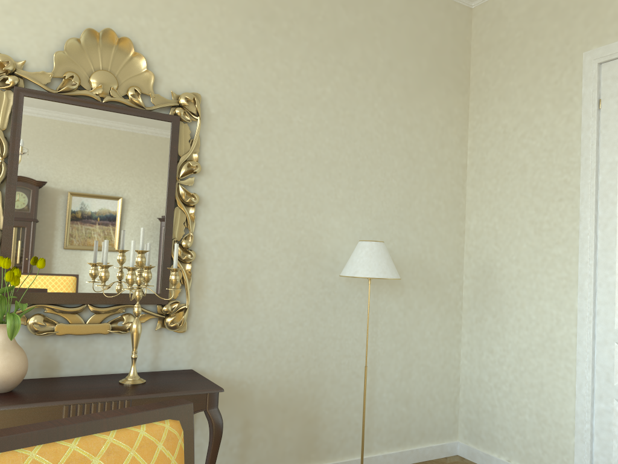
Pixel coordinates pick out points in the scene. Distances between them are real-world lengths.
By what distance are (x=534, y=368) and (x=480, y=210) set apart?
47.2 inches

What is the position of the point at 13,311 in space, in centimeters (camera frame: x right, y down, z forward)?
(-144, 39, 261)

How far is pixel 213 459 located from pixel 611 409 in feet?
7.52

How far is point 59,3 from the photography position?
108 inches

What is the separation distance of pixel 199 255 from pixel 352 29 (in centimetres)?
188

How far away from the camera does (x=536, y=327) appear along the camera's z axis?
3.58 metres

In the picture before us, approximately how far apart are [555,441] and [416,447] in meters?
0.95

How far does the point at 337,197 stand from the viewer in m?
3.59

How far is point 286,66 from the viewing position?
11.2 feet

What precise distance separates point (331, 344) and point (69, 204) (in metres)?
1.82

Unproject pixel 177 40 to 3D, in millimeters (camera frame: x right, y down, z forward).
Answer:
(-749, -1094, 3055)

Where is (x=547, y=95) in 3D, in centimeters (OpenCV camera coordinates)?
(162, -93, 364)

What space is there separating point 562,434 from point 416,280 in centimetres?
134

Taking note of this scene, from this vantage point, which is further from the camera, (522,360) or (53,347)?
(522,360)

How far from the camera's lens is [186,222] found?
304cm

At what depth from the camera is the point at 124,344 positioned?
9.40 feet

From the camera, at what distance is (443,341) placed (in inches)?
159

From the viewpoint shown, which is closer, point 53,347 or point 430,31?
point 53,347

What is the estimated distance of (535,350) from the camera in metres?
3.58

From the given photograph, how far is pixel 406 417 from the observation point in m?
3.84

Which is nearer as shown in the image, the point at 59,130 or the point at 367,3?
the point at 59,130

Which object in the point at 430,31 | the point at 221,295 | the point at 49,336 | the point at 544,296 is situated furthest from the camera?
the point at 430,31

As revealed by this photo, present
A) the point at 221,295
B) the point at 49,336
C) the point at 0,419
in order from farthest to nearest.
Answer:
the point at 221,295 → the point at 49,336 → the point at 0,419
